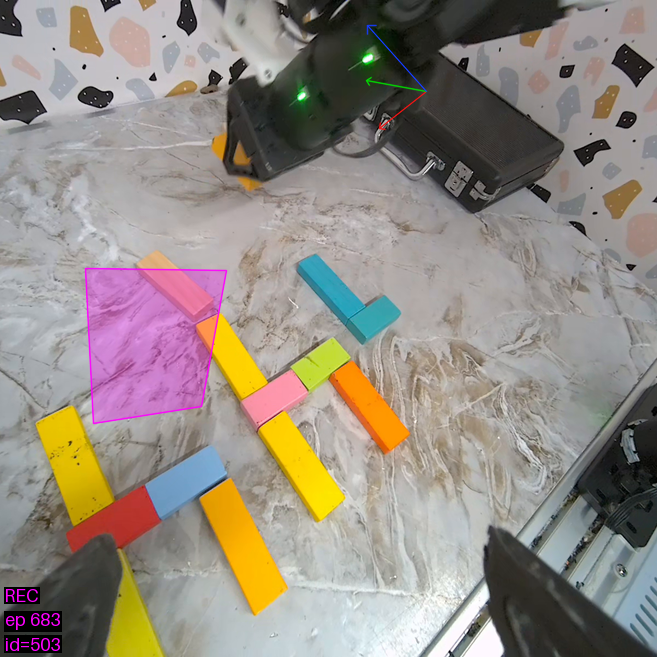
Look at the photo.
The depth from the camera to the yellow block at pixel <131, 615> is 25.5 cm.
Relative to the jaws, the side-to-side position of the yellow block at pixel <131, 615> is 11.7 cm left.
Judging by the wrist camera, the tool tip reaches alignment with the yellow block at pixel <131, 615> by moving down.
